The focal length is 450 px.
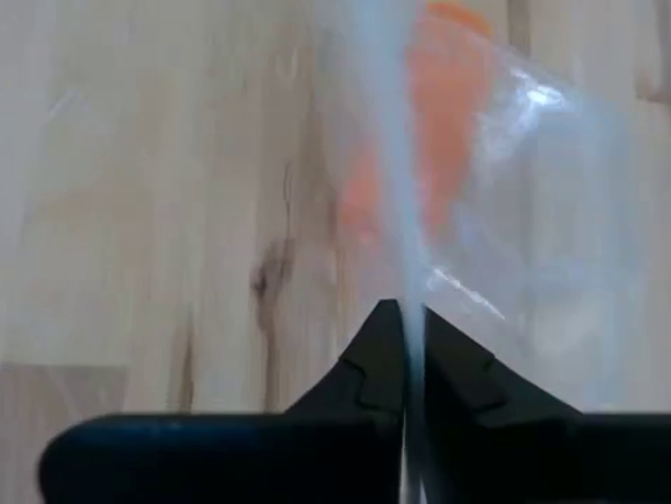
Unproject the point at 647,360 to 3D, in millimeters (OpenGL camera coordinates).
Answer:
(156, -54, -217)

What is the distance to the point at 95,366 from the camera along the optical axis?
0.533ft

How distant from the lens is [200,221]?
0.630 feet

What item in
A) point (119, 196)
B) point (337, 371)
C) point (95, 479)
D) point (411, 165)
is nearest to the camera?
point (95, 479)

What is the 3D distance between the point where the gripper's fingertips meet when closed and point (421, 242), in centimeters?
10.7

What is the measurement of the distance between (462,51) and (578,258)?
0.415 feet

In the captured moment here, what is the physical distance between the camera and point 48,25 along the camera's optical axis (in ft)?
0.655

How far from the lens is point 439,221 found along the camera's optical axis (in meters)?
0.215

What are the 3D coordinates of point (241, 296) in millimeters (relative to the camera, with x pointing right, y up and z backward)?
(-37, -17, -182)

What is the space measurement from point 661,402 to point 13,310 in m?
0.282

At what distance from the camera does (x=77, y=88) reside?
0.645ft

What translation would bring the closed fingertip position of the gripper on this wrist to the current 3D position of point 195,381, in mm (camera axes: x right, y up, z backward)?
(-67, -29, -59)

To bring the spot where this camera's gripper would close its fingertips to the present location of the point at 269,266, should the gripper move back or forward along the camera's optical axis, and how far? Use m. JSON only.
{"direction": "forward", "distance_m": 0.083}

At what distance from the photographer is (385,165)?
217mm

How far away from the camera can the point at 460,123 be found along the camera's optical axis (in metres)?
0.232

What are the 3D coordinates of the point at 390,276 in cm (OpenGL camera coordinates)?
(2.5, -1.1, -20.1)

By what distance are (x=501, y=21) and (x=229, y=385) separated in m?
0.240

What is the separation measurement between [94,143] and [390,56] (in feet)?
0.479

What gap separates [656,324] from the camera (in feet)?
0.735

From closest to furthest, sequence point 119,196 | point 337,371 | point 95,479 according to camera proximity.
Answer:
1. point 95,479
2. point 337,371
3. point 119,196

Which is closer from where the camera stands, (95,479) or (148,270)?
(95,479)

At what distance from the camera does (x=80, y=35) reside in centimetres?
20.2

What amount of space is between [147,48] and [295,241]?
11.1cm

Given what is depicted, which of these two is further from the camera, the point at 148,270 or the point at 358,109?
the point at 358,109

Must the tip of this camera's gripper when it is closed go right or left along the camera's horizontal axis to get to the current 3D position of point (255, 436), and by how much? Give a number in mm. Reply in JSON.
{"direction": "left", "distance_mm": 22}

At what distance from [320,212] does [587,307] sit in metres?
0.139
